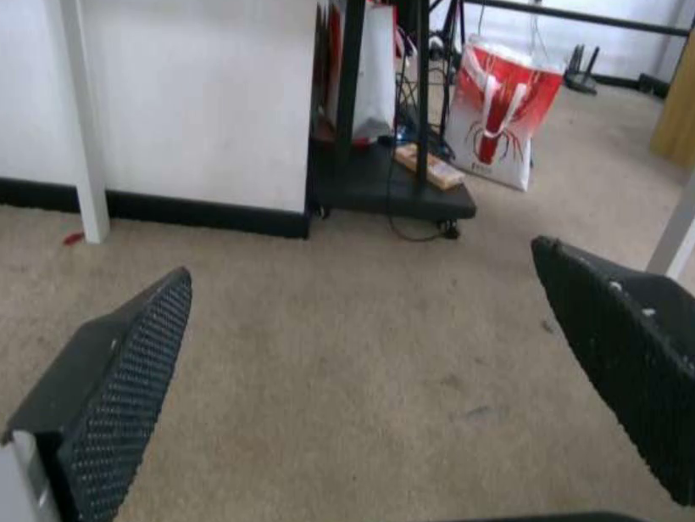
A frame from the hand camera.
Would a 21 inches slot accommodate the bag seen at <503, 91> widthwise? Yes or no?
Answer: Yes
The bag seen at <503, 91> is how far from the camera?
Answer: 123.7 centimetres
